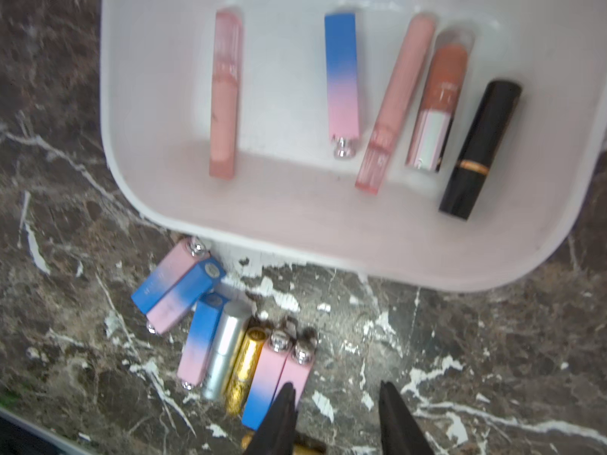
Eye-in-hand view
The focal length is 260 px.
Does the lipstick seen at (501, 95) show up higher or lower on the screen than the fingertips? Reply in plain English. The lipstick seen at (501, 95) is higher in the photo.
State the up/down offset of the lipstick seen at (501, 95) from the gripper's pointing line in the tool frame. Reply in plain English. On the wrist cam picture, the lipstick seen at (501, 95) is away from where the fingers aim, vertically, by 8.6 centimeters up.
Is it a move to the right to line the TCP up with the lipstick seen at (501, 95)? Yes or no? Yes.
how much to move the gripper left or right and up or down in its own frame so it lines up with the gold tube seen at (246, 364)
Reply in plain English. Aligning the claw with the gold tube seen at (246, 364) in the gripper's own frame takes 7.4 centimeters to the left and 9.6 centimeters down.
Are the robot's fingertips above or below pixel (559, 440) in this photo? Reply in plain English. The robot's fingertips appear above pixel (559, 440) in the photo.
